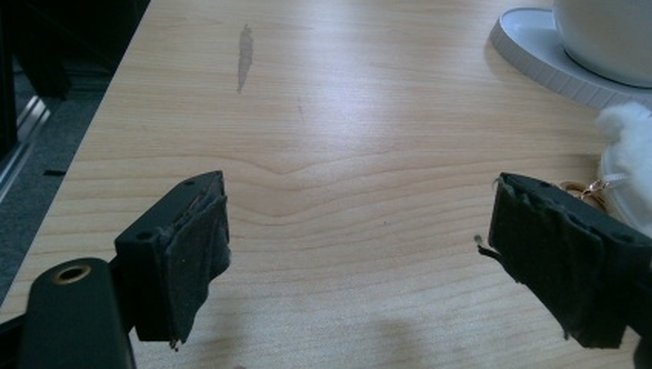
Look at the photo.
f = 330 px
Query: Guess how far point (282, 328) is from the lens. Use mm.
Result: 111 millimeters
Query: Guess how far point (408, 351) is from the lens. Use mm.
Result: 112 millimeters
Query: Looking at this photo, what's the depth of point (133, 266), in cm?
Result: 6 centimeters
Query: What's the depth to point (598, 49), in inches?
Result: 9 inches
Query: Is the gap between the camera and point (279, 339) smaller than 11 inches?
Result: yes
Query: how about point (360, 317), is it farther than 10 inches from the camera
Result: no
